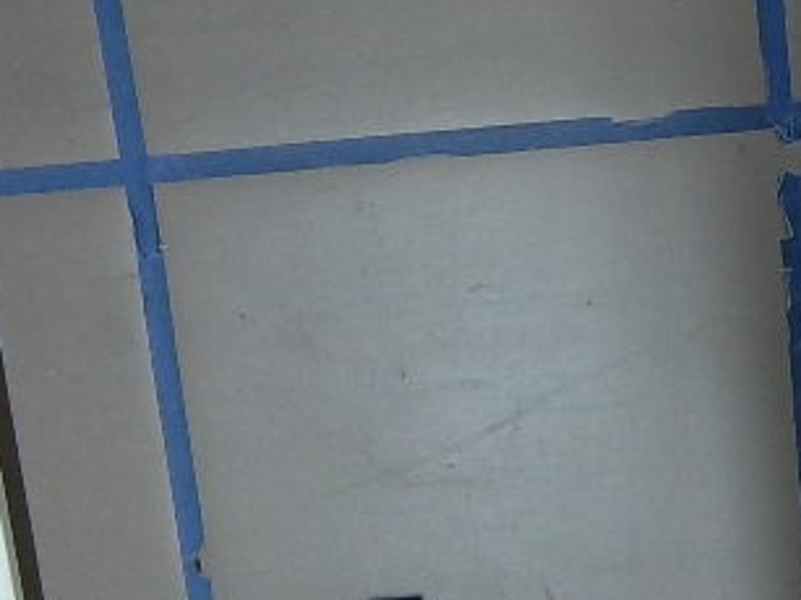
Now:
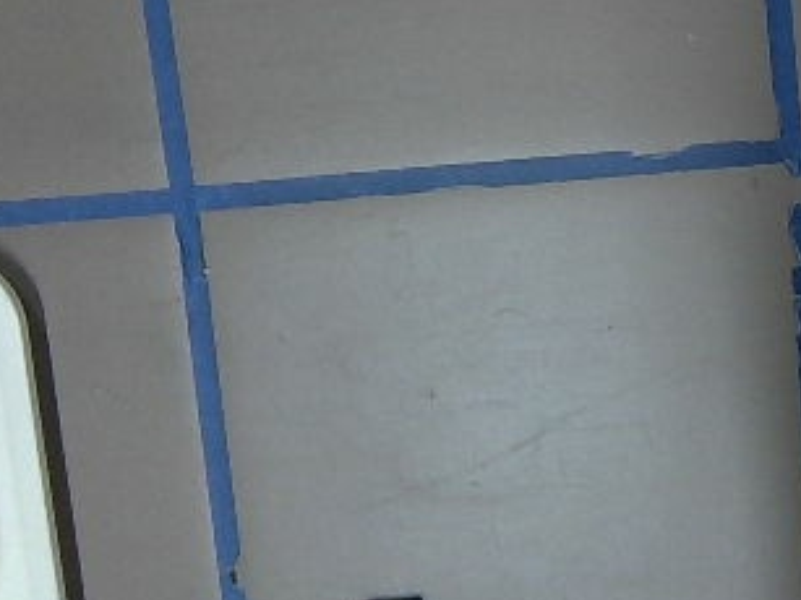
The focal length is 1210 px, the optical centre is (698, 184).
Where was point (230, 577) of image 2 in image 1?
[195, 565]
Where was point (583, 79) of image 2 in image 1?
[558, 41]
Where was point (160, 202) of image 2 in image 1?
[110, 174]
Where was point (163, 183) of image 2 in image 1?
[113, 154]
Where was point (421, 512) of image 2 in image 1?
[393, 497]
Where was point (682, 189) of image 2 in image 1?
[664, 157]
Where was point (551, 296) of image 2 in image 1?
[528, 270]
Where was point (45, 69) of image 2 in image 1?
out of view
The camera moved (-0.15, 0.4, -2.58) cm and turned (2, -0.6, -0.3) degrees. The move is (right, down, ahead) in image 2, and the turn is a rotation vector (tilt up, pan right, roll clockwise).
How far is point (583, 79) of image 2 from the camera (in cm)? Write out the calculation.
Match in image 1: (558, 41)
Lens distortion: small
With the camera's turn undone = (558, 41) rotated by (-2, 0.6, 0.3) degrees = (572, 83)
Disparity in x = 572 - 583 = -11 px
Pixels from centre = 572 - 698 = -126 px
Depth = (focal length × move right - pixels from centre × move ahead) / disparity = (1210 × (-0.15) - (-126) × (-2.58)) / (-11) = (-181.5 - 325.08) / (-11) = -506.58 / (-11) = 46.1 cm
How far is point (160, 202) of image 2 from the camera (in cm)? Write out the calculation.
Match in image 1: (110, 174)
Lens distortion: small
With the camera's turn undone = (110, 174) rotated by (-2, 0.6, 0.3) degrees = (125, 213)
Disparity in x = 125 - 160 = -35 px
Pixels from centre = 125 - 698 = -573 px
Depth = (focal length × move right - pixels from centre × move ahead) / disparity = (1210 × (-0.15) - (-573) × (-2.58)) / (-35) = (-181.5 - 1478.34) / (-35) = -1659.84 / (-35) = 47.4 cm
